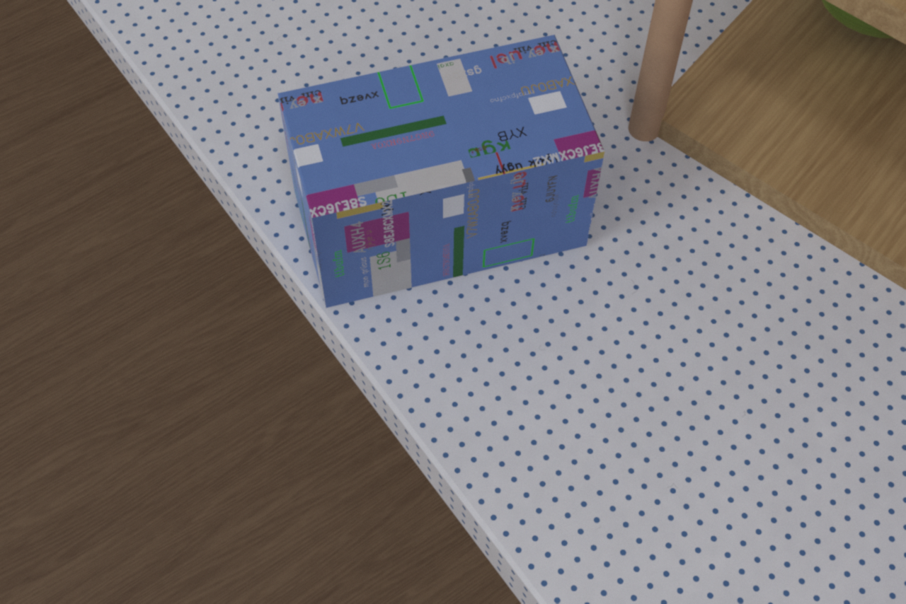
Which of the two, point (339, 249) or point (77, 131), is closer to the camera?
point (339, 249)

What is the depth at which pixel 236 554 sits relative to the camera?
1466 millimetres

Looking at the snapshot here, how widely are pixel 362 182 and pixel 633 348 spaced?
14.5cm

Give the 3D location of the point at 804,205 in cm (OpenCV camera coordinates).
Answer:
(16.3, -4.5, 57.9)

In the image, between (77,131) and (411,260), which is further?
(77,131)

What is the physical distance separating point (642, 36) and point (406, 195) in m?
0.21

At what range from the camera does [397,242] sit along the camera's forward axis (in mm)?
534

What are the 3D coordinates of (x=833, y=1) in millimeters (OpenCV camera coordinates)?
(147, -117, 482)

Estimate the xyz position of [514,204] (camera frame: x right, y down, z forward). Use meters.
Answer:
(0.027, -0.042, 0.534)

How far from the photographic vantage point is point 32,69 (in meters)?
1.83

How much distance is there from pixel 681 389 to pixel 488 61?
166 mm

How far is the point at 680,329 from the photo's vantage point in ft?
1.84

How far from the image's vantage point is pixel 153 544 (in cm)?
147.0

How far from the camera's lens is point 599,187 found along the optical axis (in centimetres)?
60.0

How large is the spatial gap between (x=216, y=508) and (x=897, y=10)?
46.36 inches

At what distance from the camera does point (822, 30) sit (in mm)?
633

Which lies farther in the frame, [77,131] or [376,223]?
[77,131]

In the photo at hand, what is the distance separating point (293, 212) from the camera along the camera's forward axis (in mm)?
591

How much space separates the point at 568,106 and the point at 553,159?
2.9 centimetres

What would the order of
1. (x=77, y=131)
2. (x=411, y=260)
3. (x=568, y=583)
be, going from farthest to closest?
(x=77, y=131) > (x=411, y=260) > (x=568, y=583)

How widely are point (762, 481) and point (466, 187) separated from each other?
17.6 centimetres

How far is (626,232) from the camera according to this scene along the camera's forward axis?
58.7 centimetres

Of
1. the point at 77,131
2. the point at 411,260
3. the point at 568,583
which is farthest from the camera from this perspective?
the point at 77,131
